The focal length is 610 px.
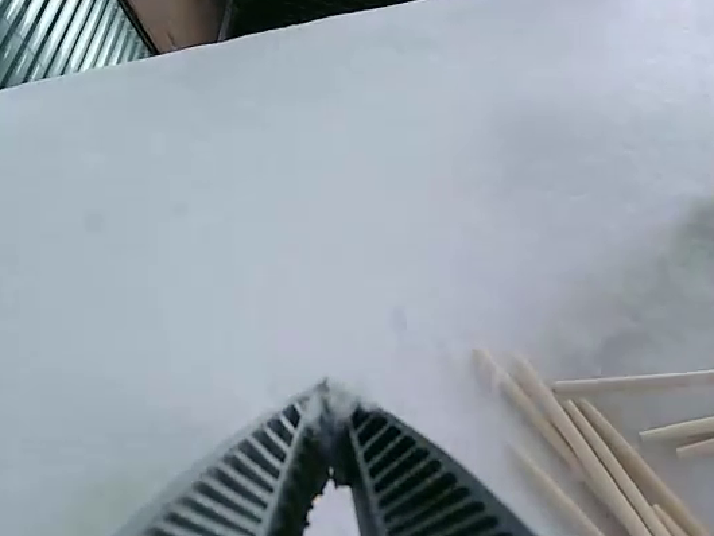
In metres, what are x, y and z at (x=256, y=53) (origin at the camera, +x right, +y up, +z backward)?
(-0.057, 0.122, -0.351)

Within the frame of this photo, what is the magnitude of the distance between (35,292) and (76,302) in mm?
24

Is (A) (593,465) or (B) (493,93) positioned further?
(B) (493,93)

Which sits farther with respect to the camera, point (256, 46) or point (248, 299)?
point (256, 46)

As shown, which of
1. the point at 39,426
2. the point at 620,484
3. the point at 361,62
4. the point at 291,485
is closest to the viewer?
the point at 291,485

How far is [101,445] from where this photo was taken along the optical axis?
249 mm

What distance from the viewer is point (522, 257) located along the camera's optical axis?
0.256 meters

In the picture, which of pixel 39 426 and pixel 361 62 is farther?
pixel 361 62

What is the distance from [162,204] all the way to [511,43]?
0.195 meters

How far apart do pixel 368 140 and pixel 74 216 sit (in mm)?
155

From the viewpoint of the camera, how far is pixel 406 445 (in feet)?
0.383

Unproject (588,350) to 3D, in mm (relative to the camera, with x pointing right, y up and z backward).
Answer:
(87, -31, -231)

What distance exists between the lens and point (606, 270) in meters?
0.246

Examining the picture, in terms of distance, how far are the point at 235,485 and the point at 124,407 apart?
6.78 inches

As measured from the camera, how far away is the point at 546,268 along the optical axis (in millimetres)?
251

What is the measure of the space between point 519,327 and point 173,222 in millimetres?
171

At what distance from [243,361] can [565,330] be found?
130mm

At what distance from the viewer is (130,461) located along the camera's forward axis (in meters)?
0.243

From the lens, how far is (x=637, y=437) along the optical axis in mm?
213

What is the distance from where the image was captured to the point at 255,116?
1.069 ft

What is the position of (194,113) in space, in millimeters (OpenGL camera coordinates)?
(-88, 84, -335)

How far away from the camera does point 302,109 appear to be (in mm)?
322

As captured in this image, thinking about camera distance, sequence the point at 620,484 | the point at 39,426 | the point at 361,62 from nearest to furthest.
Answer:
the point at 620,484 → the point at 39,426 → the point at 361,62
